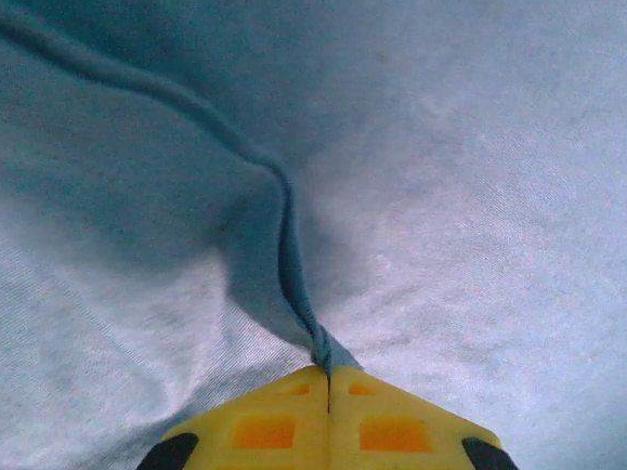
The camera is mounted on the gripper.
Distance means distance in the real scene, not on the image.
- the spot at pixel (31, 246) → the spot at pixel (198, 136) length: 47 millimetres
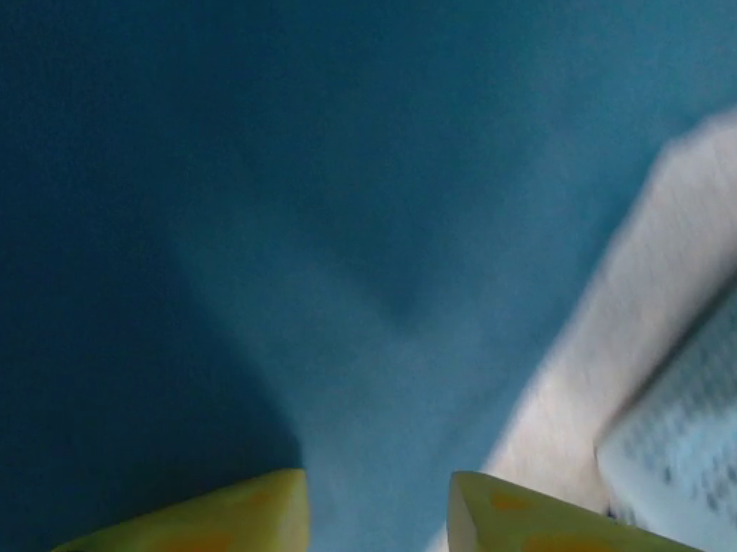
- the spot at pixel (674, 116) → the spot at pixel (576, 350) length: 116 millimetres
